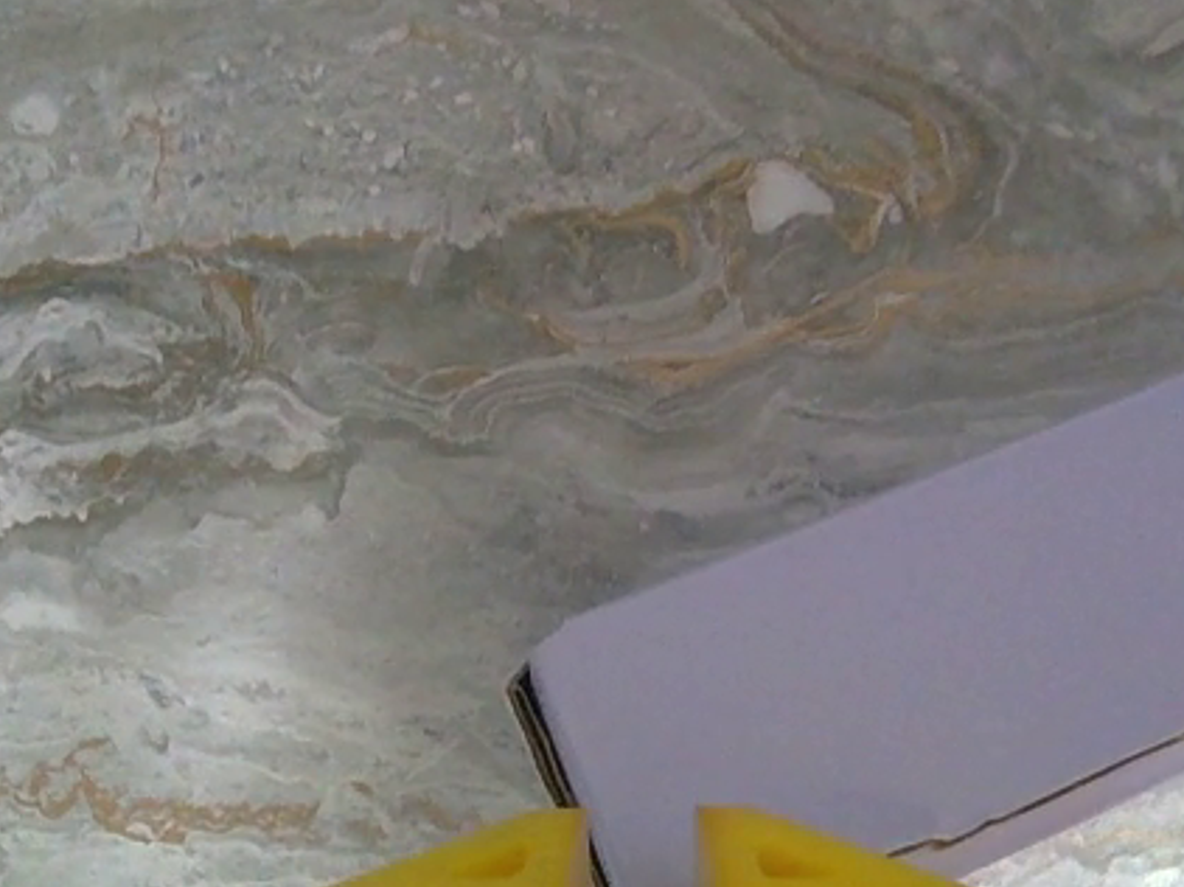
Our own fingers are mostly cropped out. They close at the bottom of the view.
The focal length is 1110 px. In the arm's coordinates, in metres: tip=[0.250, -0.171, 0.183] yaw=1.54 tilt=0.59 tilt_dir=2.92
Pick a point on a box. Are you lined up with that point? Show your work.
Box: at (955, 666)
Where the gripper would land: (630, 856)
Gap right in the picture ≈ 0.035 m
Gap up in the picture ≈ 0.016 m
Picture right, in the arm's axes = (cos(yaw), sin(yaw)) = (cos(1.54), sin(1.54)) = (0.031, 1.000)
Picture up, in the arm's axes = (-sin(yaw), cos(yaw)) = (-1.000, 0.031)
Move = gap right × picture right + gap up × picture up = 0.035 × (0.031, 1.000) + 0.016 × (-1.000, 0.031) = (-0.015, 0.035) m
New position = tip + move = (0.250, -0.171) + (-0.015, 0.035) = (0.235, -0.136) m
Distance to move = √((-0.015)² + 0.035²) = 0.038 m
Lined up (within 0.02 m)? 0.038 ≥ 0.02, so no
